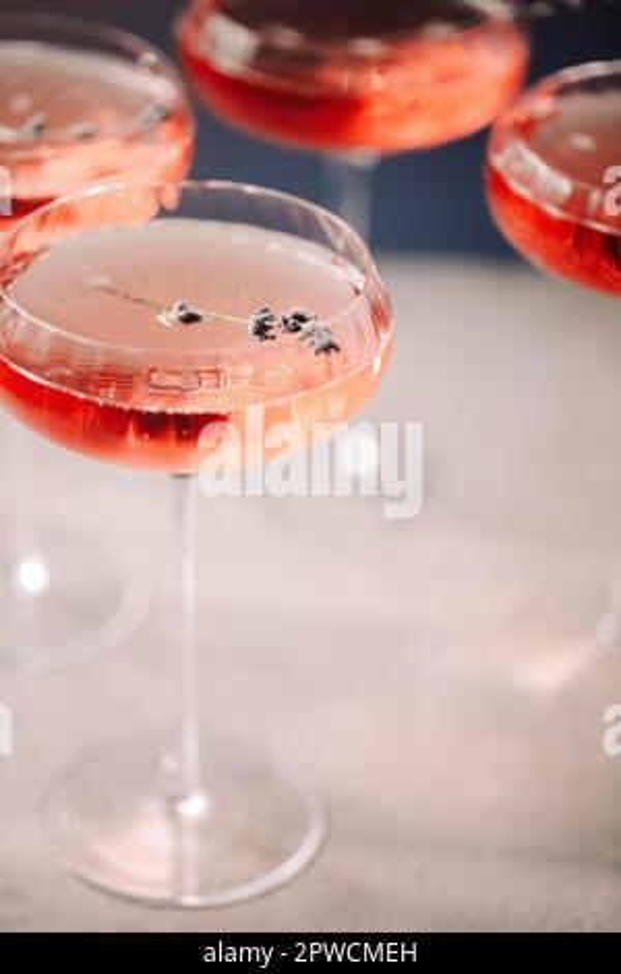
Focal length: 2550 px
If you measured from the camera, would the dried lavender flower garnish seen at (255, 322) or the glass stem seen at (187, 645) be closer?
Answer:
The dried lavender flower garnish
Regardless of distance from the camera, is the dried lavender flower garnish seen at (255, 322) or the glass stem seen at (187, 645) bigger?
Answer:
The glass stem
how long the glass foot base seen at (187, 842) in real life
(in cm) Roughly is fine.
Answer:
About 8 centimetres
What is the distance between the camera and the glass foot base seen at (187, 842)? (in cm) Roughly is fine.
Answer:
About 70 centimetres
